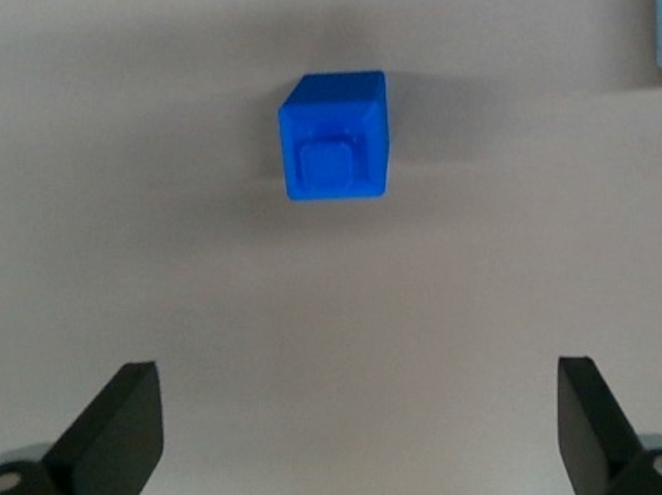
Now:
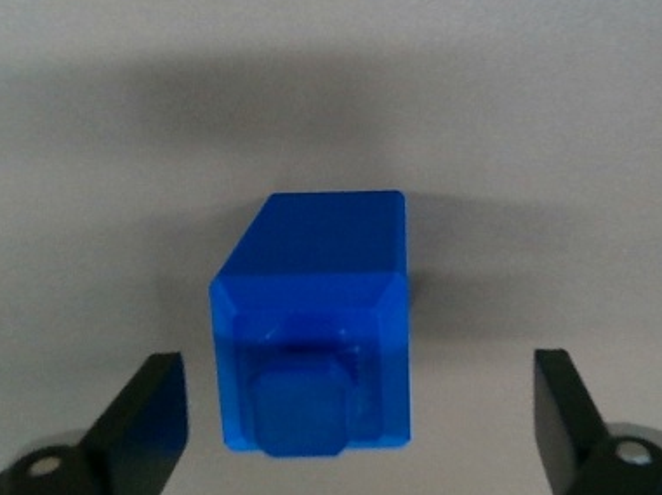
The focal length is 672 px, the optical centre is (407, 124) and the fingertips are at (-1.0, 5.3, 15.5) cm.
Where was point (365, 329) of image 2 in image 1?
[359, 129]
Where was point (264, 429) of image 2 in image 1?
[306, 179]
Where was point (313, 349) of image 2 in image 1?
[332, 138]
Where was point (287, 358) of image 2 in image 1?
[318, 141]
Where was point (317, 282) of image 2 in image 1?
[333, 108]
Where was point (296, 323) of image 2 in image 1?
[322, 127]
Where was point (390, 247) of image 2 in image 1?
[373, 90]
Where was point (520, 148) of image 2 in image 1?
[454, 43]
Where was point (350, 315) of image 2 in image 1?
[350, 122]
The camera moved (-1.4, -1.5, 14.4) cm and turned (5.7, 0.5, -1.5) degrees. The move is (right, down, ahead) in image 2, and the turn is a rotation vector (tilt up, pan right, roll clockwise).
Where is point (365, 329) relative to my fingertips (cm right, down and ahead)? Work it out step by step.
Match in image 1: (359, 129)
Lens distortion: small
Without the rotation = (359, 129) rotated by (-5.7, -0.5, 1.5) degrees = (352, 195)
Shift in y = 195 - 329 = -134 px
Pixels from centre = 195 - 124 = 71 px
Depth = (focal length · move down - pixels from centre · move ahead) / shift = (672 · (-1.5) - 71 · 14.4) / (-134) = (-1008 - 1022.4) / (-134) = -2030.4 / (-134) = 15.2 cm
Right of the camera = (x - centre x) · depth / focal length = (365 - 407) · 15.2 / 672 = -0.9 cm
Down from the camera = (y - centre y) · depth / focal length = (329 - 124) · 15.2 / 672 = 4.6 cm
From the fingertips = (right, down, depth) - fingertips = (-0.9, 4.6, 15.2) - (-1.0, 5.3, 15.5) = (0.1, -0.7, -0.3) cm
Between the fingers? yes
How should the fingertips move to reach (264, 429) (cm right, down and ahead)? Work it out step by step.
Match in image 1: (306, 179)
Lens distortion: small
Without the rotation = (306, 179) rotated by (-5.7, -0.5, 1.5) degrees = (296, 244)
Shift in y = 244 - 429 = -185 px
Pixels from centre = 244 - 124 = 120 px
Depth = (focal length · move down - pixels from centre · move ahead) / shift = (672 · (-1.5) - 120 · 14.4) / (-185) = (-1008 - 1728) / (-185) = -2736 / (-185) = 14.8 cm
Right of the camera = (x - centre x) · depth / focal length = (264 - 407) · 14.8 / 672 = -3.1 cm
Down from the camera = (y - centre y) · depth / focal length = (429 - 124) · 14.8 / 672 = 6.7 cm
From the fingertips = (right, down, depth) - fingertips = (-3.1, 6.7, 14.8) - (-1.0, 5.3, 15.5) = (-2.1, 1.4, -0.7) cm
Between the fingers? maybe
